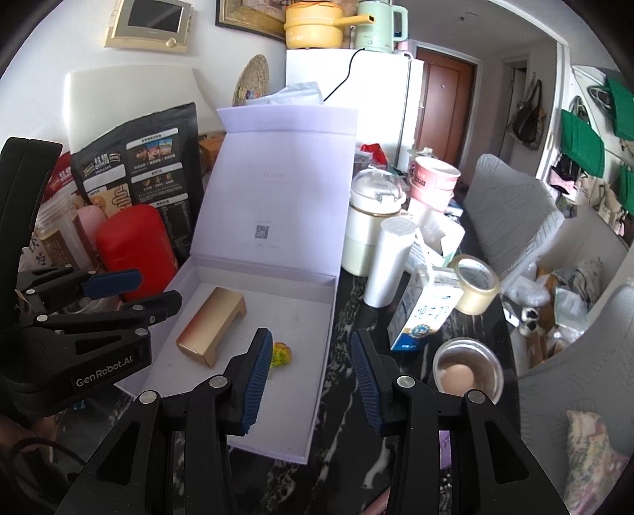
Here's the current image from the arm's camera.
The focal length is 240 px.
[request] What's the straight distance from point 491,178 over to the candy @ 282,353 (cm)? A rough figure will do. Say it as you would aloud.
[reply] Seventy-four centimetres.
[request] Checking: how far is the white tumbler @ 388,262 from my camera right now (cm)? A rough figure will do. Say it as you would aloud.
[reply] Thirty centimetres.
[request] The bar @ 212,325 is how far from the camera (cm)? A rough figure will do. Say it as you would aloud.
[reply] Twenty-seven centimetres.
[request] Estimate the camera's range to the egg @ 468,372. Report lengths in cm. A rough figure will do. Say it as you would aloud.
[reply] Twenty-three centimetres.
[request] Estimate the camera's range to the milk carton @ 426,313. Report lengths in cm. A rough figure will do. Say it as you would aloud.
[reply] Twenty-four centimetres.
